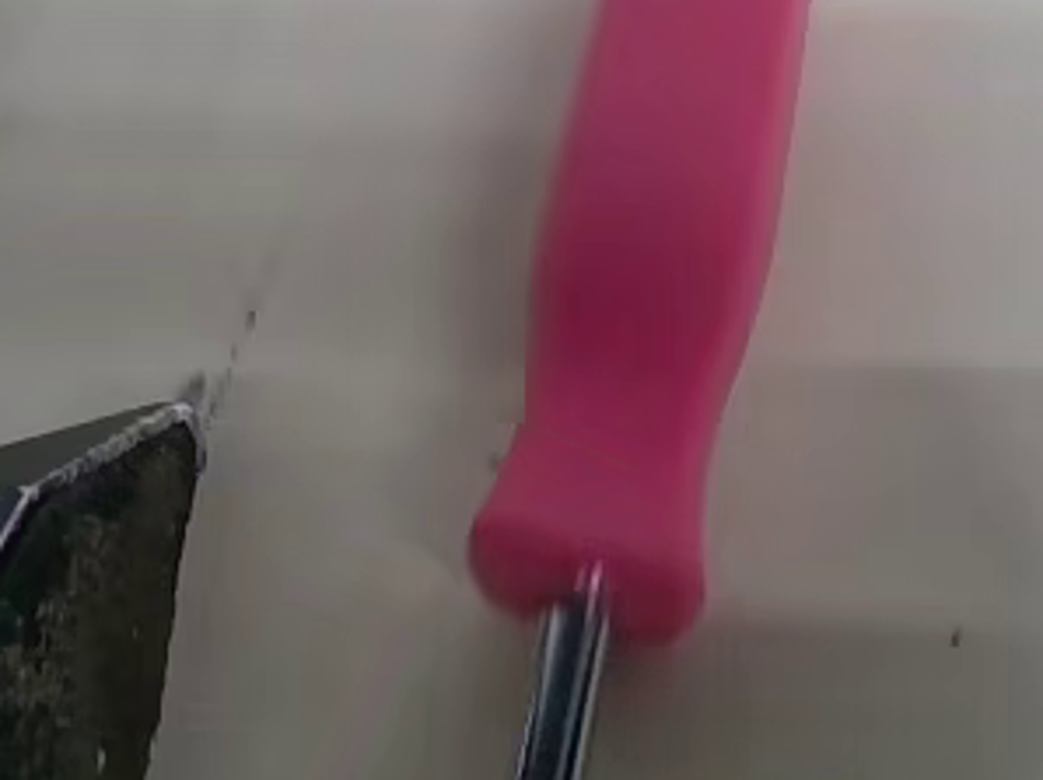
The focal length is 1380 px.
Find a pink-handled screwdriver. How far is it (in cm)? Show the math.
Position in the image: (677, 141)
Opposite edges: (497, 476), (700, 516)
Size in pixels = √((700 − 497)² + (516 − 476)²) = 207 px
Actual size ≈ 1.5 cm
Depth = focal length × actual size ÷ size in pixels = 1380 × 1.5 ÷ 207 = 10.0 cm
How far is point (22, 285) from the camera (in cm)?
12.5
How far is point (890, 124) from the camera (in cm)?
13.4
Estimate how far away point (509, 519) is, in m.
0.097
